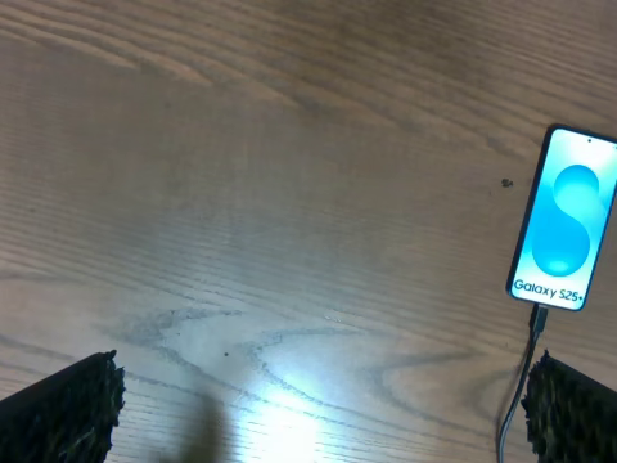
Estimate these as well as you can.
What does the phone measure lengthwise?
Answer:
~160 millimeters
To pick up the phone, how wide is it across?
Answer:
~75 millimeters
